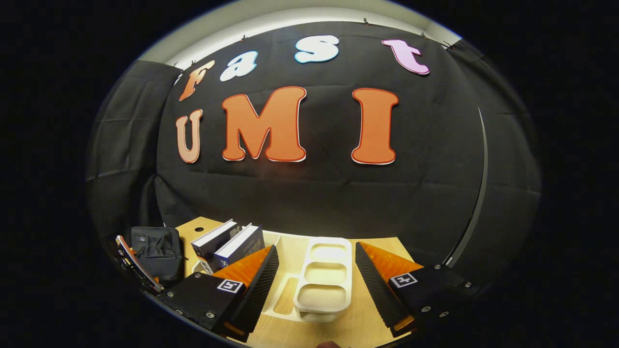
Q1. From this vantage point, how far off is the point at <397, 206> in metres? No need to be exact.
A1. 0.56 m

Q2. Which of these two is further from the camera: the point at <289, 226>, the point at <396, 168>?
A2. the point at <289, 226>

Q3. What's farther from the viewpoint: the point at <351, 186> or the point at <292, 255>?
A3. the point at <351, 186>

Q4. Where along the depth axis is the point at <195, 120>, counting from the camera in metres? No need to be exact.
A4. 0.58 m

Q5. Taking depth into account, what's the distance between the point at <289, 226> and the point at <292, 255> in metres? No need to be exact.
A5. 0.27 m

